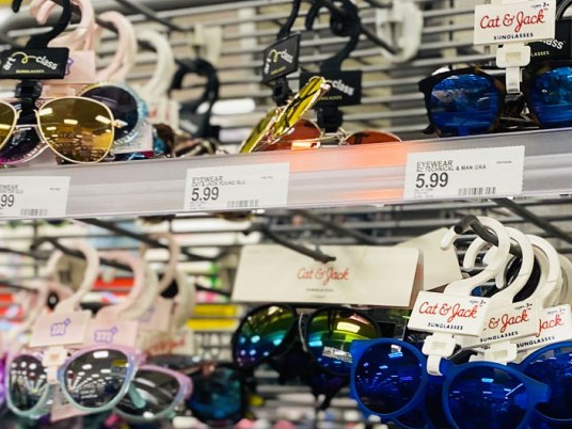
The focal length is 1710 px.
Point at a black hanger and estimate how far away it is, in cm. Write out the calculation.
Location: (202, 102)
Opposite edges: (193, 58), (202, 138)
Size in pixels = sqrt((202 - 193)**2 + (138 - 58)**2) = 81 px
Real size ~ 6.5 cm
Distance = focal length * real size / size in pixels = 1710 * 6.5 / 81 = 137.2 cm
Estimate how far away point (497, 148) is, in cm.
100.5
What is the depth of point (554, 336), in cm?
103.6
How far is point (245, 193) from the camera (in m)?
1.07
